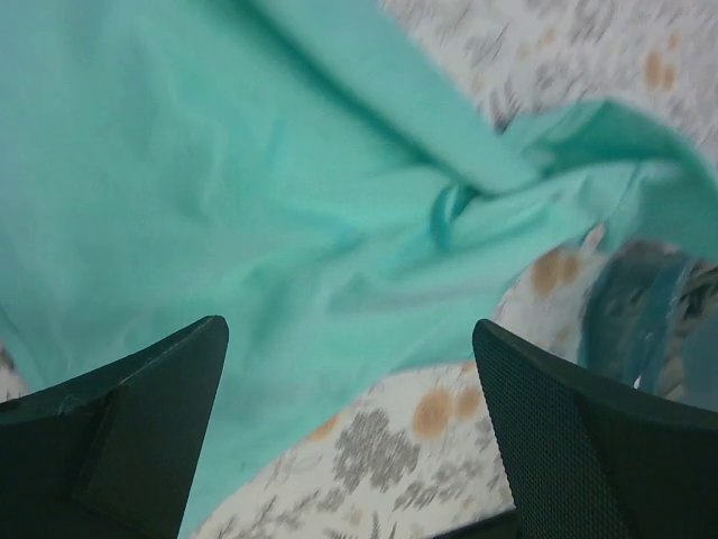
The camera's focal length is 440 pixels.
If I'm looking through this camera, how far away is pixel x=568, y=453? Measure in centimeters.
Around 8.2 cm.
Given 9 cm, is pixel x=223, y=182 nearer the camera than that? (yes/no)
No.
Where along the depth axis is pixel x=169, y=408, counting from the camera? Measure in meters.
Around 0.105 m.
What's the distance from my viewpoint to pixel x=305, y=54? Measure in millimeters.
Around 231 mm.
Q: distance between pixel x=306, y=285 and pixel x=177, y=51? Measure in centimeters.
Around 12.8 cm.
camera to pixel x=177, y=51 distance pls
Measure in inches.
Around 8.0 in.
